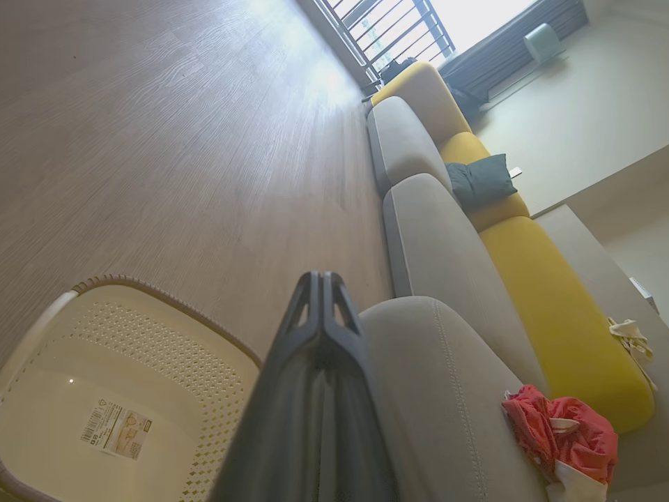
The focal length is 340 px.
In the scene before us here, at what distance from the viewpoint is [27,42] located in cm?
59.6

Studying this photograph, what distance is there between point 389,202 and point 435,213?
307 mm

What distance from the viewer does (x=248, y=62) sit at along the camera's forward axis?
135.8 cm

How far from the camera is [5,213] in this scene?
1.484 ft

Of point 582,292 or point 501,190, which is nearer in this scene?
point 582,292

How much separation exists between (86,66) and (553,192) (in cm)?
239.3

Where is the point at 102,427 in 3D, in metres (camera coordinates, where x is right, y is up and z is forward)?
(-0.293, -0.223, 0.424)

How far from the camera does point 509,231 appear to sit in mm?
1799

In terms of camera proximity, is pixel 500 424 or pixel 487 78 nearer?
pixel 500 424

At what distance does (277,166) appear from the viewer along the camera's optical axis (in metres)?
1.134

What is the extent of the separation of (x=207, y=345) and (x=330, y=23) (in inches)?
123.35

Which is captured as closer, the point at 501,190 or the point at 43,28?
the point at 43,28

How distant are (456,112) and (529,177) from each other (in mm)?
733

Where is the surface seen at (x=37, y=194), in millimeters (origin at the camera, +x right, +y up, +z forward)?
(-451, 85, 499)

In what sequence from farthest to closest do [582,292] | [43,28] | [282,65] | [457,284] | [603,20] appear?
[603,20], [282,65], [582,292], [457,284], [43,28]

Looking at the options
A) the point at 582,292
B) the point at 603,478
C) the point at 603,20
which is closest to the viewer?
the point at 603,478

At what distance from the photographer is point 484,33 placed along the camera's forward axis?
120.55 inches

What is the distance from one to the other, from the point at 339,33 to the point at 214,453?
128.10 inches

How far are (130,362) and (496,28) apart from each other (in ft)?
12.245

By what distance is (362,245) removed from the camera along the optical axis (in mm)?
1386

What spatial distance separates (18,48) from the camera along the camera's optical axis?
576 mm

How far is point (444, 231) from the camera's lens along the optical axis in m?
1.372

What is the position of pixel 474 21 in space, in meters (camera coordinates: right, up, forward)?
(1.285, 2.100, 3.029)
